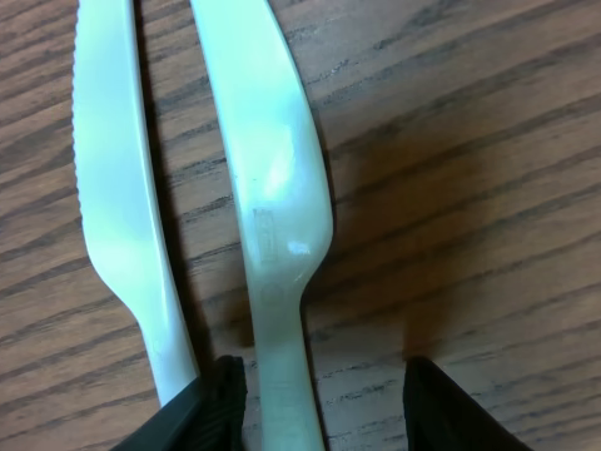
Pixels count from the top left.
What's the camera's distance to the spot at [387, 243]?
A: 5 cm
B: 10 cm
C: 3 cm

B

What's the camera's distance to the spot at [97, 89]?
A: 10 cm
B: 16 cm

A

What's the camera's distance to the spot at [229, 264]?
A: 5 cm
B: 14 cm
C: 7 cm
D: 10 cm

D

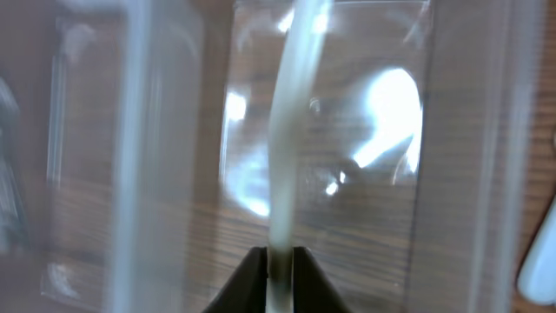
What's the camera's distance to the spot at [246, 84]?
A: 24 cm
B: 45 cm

A

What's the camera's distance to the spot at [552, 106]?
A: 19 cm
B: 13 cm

A

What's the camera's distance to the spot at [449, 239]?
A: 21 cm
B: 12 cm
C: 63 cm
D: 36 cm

A

